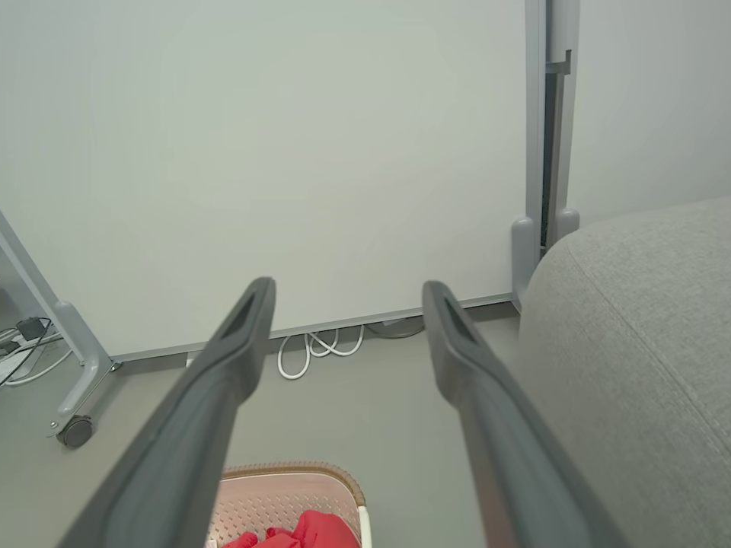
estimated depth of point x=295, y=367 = 808 mm
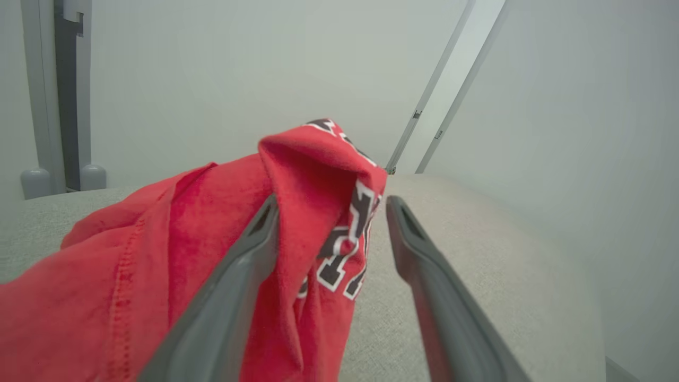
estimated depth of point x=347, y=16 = 644 mm
